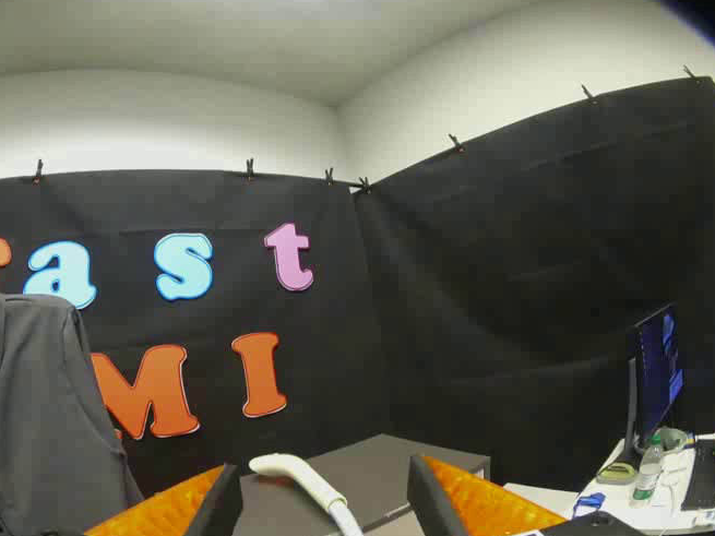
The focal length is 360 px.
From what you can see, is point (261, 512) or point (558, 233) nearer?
point (261, 512)

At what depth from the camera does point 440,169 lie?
4.601 ft

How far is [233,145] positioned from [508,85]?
57.07 inches

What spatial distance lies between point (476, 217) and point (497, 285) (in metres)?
0.294

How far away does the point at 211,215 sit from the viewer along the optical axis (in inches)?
50.83

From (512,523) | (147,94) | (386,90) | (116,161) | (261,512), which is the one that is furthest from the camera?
(386,90)

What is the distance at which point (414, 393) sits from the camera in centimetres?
137.7

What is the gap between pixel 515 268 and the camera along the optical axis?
1.136 m

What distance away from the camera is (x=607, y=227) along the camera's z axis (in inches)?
36.02

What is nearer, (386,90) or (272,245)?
(272,245)

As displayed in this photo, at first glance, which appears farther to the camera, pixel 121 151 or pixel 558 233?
pixel 121 151

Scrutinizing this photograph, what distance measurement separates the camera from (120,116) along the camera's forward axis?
4.552 feet

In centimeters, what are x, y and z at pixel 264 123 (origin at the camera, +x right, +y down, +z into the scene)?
(-52.0, -101.3, 193.9)

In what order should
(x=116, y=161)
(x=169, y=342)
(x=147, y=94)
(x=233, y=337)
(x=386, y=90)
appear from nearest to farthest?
1. (x=169, y=342)
2. (x=233, y=337)
3. (x=116, y=161)
4. (x=147, y=94)
5. (x=386, y=90)

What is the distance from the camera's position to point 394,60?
6.291 ft

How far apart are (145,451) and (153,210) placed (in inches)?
37.56

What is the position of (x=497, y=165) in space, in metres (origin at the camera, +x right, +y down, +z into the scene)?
(0.518, -0.451, 1.212)

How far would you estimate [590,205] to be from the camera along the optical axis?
958 mm

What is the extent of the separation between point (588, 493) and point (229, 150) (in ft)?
6.979

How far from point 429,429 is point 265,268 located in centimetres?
99.7

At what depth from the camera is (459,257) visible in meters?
1.306

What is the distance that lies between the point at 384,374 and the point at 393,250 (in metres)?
0.629

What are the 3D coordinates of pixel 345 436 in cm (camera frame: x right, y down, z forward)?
(-3.6, 76.4, 127.8)
